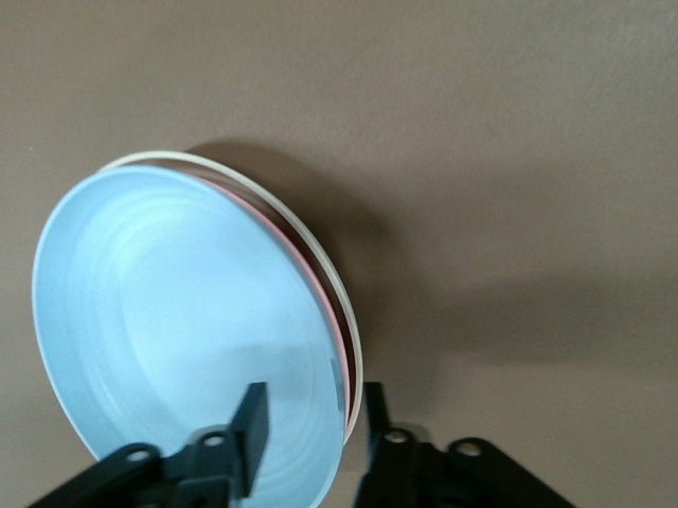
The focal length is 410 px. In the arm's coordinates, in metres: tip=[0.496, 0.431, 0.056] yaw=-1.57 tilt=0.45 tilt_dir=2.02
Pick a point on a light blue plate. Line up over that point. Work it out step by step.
Light blue plate: pixel (181, 319)
Going straight down, the gripper lands at: (336, 375)
Offset right in the picture ≈ -0.090 m
Offset up in the picture ≈ 0.010 m
Picture right, in the arm's axes = (cos(yaw), sin(yaw)) = (cos(-1.57), sin(-1.57)) = (0.001, -1.000)
Picture up, in the arm's axes = (-sin(yaw), cos(yaw)) = (1.000, 0.001)
Move = offset right × picture right + offset up × picture up = -0.090 × (0.001, -1.000) + 0.010 × (1.000, 0.001) = (0.010, 0.090) m
Target = tip + move = (0.496, 0.431) + (0.010, 0.090) = (0.506, 0.521) m
Distance to move = √(0.010² + 0.090²) = 0.091 m
Lined up already (within 0.02 m)? 0.091 ≥ 0.02, so no
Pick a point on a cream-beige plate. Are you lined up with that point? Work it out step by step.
Cream-beige plate: pixel (339, 291)
Going straight down, the gripper lands at: (336, 375)
Offset right in the picture ≈ -0.003 m
Offset up in the picture ≈ 0.036 m
Picture right, in the arm's axes = (cos(yaw), sin(yaw)) = (cos(-1.57), sin(-1.57)) = (0.001, -1.000)
Picture up, in the arm's axes = (-sin(yaw), cos(yaw)) = (1.000, 0.001)
Move = offset right × picture right + offset up × picture up = -0.003 × (0.001, -1.000) + 0.036 × (1.000, 0.001) = (0.036, 0.003) m
Target = tip + move = (0.496, 0.431) + (0.036, 0.003) = (0.532, 0.434) m
Distance to move = √(0.036² + 0.003²) = 0.036 m
Lined up (within 0.02 m)? 0.036 ≥ 0.02, so no
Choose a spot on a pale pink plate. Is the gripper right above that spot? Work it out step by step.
Pale pink plate: pixel (309, 268)
Going straight down, the gripper lands at: (336, 375)
Offset right in the picture ≈ -0.010 m
Offset up in the picture ≈ 0.051 m
Picture right, in the arm's axes = (cos(yaw), sin(yaw)) = (cos(-1.57), sin(-1.57)) = (0.001, -1.000)
Picture up, in the arm's axes = (-sin(yaw), cos(yaw)) = (1.000, 0.001)
Move = offset right × picture right + offset up × picture up = -0.010 × (0.001, -1.000) + 0.051 × (1.000, 0.001) = (0.051, 0.010) m
Target = tip + move = (0.496, 0.431) + (0.051, 0.010) = (0.547, 0.441) m
Distance to move = √(0.051² + 0.010²) = 0.052 m
Lined up (within 0.02 m)? 0.052 ≥ 0.02, so no
